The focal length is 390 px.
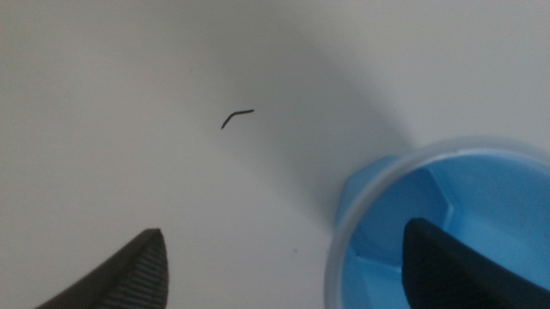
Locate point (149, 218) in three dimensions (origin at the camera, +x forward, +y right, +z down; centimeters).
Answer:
(17.0, -5.5, 2.8)

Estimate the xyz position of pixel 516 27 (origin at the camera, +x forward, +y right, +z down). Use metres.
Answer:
(0.163, 0.101, -0.053)

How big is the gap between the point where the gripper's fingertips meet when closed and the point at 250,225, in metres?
0.051

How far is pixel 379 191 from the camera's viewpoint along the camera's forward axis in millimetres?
166

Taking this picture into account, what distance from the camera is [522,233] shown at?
0.162 m

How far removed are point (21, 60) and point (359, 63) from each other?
0.145 metres

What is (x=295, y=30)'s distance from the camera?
16.5 cm

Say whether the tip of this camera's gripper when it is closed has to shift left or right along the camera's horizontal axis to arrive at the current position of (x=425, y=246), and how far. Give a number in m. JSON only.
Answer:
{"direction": "right", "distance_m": 0.036}

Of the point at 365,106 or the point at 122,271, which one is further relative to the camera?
the point at 365,106

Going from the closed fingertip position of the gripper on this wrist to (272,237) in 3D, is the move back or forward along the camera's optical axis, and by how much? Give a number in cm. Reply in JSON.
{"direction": "forward", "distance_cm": 4.9}

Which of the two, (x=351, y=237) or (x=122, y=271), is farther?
(x=351, y=237)

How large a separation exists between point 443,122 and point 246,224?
0.310 ft

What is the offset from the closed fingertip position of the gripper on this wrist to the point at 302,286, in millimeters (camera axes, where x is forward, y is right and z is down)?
(50, 8, 26)

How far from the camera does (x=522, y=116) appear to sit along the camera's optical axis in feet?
0.539

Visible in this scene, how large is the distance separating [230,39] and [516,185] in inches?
5.29

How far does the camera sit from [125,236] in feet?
0.559

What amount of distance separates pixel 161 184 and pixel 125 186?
0.052ft

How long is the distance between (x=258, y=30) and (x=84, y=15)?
0.245 feet

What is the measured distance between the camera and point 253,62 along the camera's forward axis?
0.166 metres

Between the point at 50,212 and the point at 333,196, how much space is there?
12.4cm

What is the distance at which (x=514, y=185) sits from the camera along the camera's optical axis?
0.162 m

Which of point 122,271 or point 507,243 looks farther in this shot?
point 507,243

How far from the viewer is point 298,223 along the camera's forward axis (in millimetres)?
168

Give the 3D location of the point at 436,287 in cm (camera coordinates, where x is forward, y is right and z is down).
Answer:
(9.8, 4.0, 3.3)

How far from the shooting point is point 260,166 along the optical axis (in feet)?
0.551
